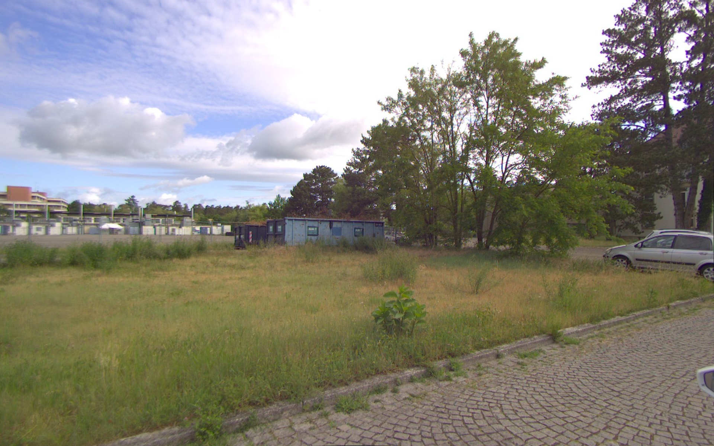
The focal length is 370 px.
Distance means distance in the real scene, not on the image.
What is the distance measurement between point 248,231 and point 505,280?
61.7 feet

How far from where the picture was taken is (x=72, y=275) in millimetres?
10018

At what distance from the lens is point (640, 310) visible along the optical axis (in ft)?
23.3

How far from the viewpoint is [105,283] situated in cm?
903

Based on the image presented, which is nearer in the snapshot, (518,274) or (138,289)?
(138,289)

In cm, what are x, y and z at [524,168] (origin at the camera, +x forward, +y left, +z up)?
(1447, -653, 217)

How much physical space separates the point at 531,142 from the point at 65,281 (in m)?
15.0

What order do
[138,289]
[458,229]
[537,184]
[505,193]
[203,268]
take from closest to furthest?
[138,289] < [203,268] < [505,193] < [537,184] < [458,229]

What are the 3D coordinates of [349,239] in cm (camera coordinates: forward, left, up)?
(2080, 58, -77)

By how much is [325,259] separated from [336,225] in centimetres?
596

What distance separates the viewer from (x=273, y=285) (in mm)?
8867

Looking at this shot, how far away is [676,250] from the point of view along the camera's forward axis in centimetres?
1209

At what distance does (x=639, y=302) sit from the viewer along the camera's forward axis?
7455 mm

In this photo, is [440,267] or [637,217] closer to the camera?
[440,267]

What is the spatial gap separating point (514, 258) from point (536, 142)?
4.35 m

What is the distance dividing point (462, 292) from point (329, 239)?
11295 millimetres

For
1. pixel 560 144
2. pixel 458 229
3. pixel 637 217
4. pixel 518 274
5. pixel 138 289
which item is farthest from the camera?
pixel 637 217

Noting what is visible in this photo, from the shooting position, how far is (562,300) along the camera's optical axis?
6813mm

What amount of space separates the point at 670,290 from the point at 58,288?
1395 cm

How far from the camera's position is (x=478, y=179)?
1387 cm

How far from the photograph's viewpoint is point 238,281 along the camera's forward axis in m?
9.57

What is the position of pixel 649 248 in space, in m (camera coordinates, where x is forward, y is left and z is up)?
(12.68, -10.04, -0.77)

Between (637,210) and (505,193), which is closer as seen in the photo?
(505,193)
